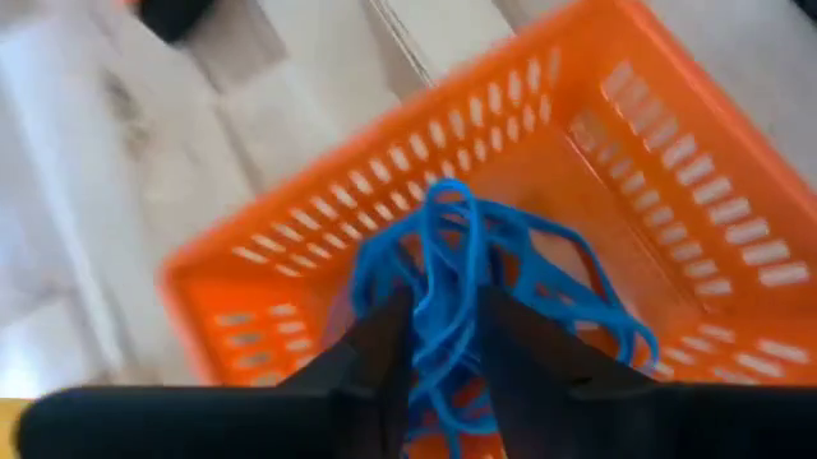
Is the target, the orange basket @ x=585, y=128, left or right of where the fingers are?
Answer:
Right
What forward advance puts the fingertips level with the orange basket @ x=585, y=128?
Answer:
5.7 cm
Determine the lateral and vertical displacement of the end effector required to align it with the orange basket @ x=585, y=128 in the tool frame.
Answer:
5.3 cm right, 4.0 cm up
